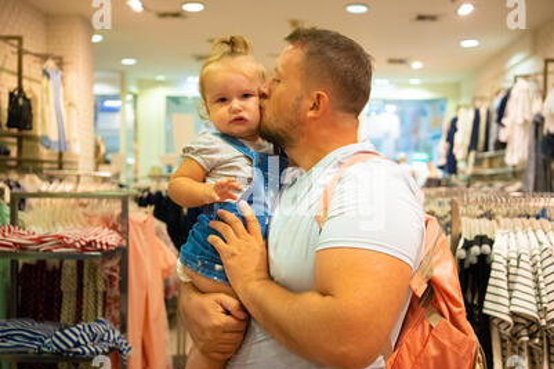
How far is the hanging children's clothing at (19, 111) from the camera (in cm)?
430.9
